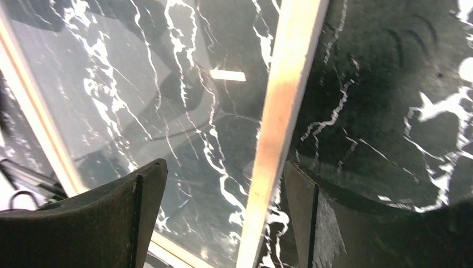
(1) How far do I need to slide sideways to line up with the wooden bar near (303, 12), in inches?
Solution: Looks like 1.5 in right.
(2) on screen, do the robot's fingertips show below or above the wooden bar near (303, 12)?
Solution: In the photo, the robot's fingertips are below the wooden bar near (303, 12).
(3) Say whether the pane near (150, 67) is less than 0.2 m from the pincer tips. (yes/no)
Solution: yes
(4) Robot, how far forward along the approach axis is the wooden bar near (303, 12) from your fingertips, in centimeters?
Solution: Close to 3.3 cm.
